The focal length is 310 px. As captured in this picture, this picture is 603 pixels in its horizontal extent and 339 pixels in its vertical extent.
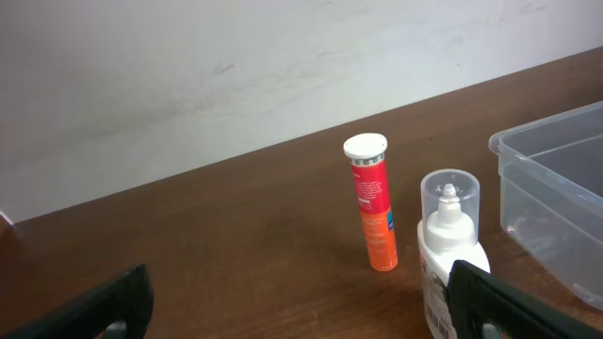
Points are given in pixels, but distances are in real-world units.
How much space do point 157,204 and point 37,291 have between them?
196mm

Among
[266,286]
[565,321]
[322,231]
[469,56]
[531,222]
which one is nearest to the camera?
[565,321]

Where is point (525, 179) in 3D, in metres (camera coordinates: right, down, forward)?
(0.184, 0.007, 0.251)

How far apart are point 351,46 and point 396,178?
28.6 centimetres

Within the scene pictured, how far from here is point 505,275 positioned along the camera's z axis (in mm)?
264

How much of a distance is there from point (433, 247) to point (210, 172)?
0.488 meters

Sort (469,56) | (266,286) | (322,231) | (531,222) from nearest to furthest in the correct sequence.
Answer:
(531,222) < (266,286) < (322,231) < (469,56)

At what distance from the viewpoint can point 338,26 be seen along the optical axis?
553 millimetres

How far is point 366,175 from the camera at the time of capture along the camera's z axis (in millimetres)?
241

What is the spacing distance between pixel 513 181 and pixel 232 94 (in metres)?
0.468

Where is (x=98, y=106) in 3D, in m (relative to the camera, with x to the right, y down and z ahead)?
(-0.368, -0.115, 0.546)

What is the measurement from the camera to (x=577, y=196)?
201 millimetres

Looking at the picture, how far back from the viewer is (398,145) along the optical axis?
0.505 metres

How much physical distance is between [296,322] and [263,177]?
28.7cm

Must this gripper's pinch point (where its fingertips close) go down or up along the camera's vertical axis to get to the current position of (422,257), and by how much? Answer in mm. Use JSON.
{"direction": "down", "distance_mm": 24}

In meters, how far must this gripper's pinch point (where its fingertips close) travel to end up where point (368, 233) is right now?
0.198

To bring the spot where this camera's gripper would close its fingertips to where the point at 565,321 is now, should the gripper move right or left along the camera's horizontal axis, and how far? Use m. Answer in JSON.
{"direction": "right", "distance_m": 0.053}

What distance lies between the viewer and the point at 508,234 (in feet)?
0.982

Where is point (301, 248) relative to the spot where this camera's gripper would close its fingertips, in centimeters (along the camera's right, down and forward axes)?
(0.0, 5.7, 26.3)

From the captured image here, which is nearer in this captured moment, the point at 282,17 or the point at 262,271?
the point at 262,271

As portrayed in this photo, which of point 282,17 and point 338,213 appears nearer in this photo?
point 338,213

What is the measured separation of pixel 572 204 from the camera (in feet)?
0.696

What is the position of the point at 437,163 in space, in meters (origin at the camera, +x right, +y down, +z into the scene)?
(0.192, -0.010, 0.435)

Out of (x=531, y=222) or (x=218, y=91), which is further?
(x=218, y=91)

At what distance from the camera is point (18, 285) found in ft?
1.438

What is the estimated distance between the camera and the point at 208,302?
0.325 metres

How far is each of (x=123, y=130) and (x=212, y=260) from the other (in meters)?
0.349
